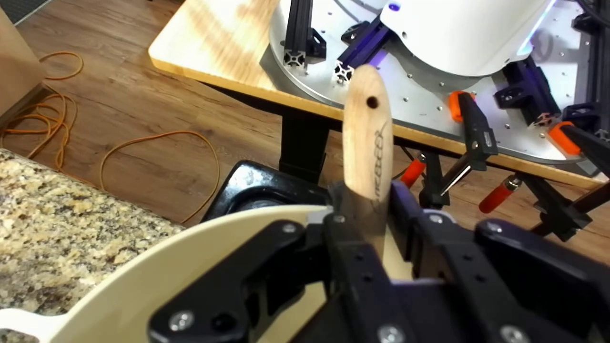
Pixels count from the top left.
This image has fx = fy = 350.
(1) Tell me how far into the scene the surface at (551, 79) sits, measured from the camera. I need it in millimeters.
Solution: 449 mm.
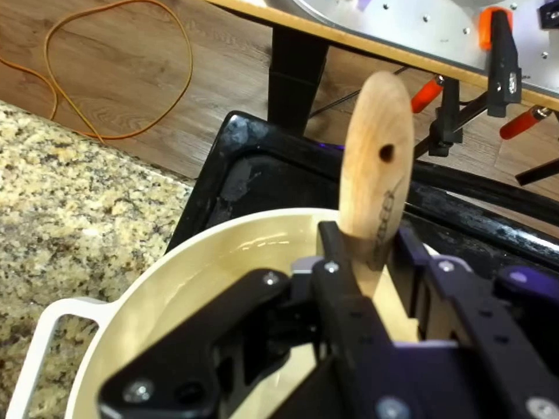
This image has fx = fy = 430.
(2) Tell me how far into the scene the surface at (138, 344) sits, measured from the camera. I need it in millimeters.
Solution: 247 mm.
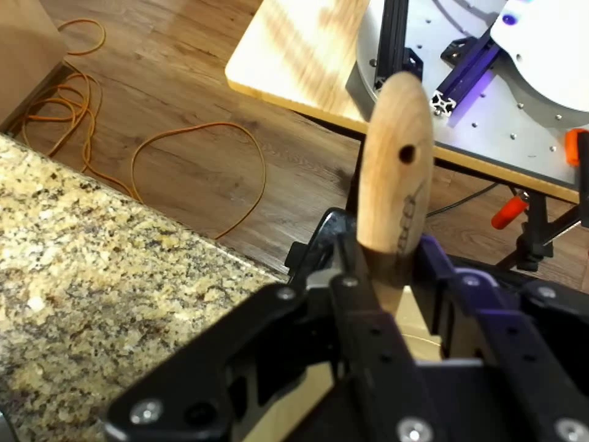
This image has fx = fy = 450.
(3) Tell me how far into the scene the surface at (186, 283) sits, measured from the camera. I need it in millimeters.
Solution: 439 mm.
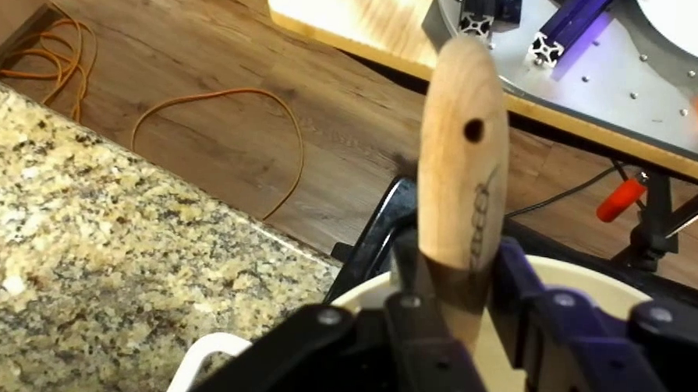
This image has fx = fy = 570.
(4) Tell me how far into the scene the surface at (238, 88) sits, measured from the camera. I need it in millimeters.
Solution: 1538 mm.
